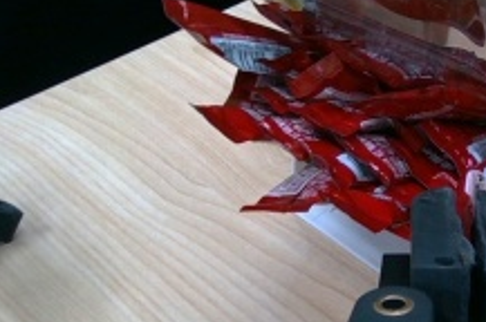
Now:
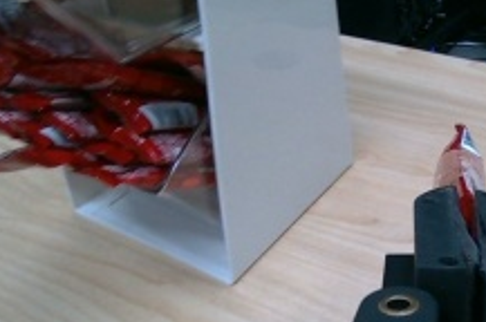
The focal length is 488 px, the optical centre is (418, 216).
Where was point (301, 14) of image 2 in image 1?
out of view
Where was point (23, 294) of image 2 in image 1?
[250, 312]
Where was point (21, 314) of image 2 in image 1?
out of view
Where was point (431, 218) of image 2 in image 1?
on the gripper
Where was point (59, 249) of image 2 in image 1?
[282, 258]
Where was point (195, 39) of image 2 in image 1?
out of view
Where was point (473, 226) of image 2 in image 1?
on the gripper
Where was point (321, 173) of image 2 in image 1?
out of view
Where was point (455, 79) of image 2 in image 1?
out of view
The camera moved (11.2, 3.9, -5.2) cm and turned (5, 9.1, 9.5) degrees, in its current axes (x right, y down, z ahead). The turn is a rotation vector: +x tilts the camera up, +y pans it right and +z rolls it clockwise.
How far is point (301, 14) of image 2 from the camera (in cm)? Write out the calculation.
In image 1: out of view, so can't triangulate
Depth by eye ≈ 25.0 cm
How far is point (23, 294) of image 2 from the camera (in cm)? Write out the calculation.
In image 1: (250, 312)
Lens distortion: too large to triangulate
Depth by eye ≈ 26.8 cm
